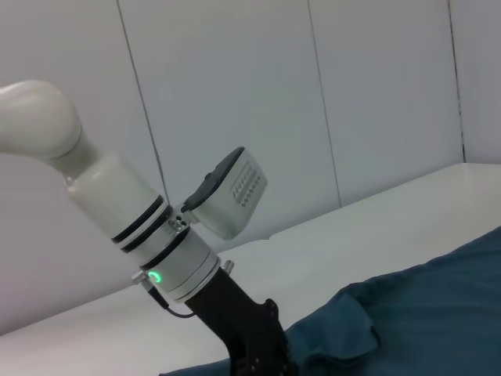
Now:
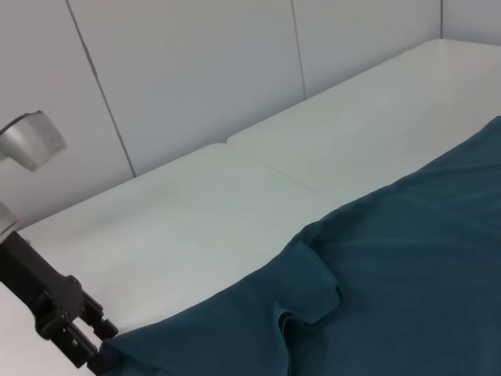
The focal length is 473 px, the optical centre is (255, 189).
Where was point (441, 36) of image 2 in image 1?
[465, 161]
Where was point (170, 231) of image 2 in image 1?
hidden
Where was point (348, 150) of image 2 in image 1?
[383, 240]
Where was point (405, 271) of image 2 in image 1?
[441, 323]
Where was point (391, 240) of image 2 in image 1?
[427, 301]
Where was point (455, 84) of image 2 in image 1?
[479, 193]
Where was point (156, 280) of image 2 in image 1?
[205, 336]
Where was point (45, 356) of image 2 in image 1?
out of view
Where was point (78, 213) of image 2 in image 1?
[134, 291]
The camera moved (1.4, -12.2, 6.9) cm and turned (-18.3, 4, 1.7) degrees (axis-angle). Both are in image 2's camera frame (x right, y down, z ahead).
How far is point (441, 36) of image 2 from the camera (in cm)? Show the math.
Match in image 1: (465, 161)
Lens distortion: small
With the camera's turn undone = (465, 161) rotated by (18.3, -4, -1.7) degrees = (437, -2)
Disparity in y = -2 − 36 = -38 px
Pixels from centre = -2 − 189 = -191 px
Depth = (focal length × move down − pixels from centre × move ahead) ÷ disparity = (473 × (-12.2) − (-191) × 6.9) ÷ (-38) = (-5770.6 − (-1317.9)) ÷ (-38) = -4452.7 ÷ (-38) = 117.2 cm
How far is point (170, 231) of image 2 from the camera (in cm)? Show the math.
Match in image 1: hidden, so can't triangulate
Depth ≈ 67.1 cm
